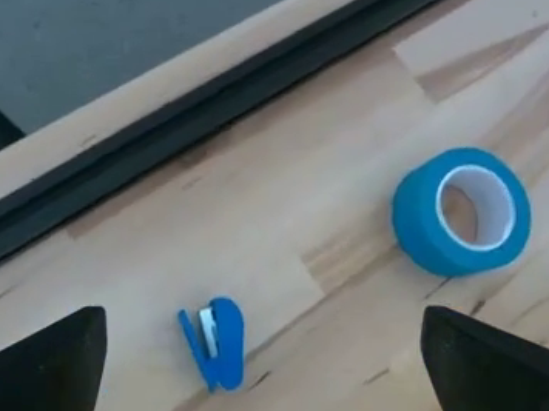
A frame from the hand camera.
Input: If things can only be pushed leftward in the camera's view, which of the roll or the blue stapler remover should be pushed to widen the gap between them?
Output: The blue stapler remover
Input: If I put my fingers on the left side of the roll, from the camera's view, are they between the roll and the blue stapler remover?
Output: Yes
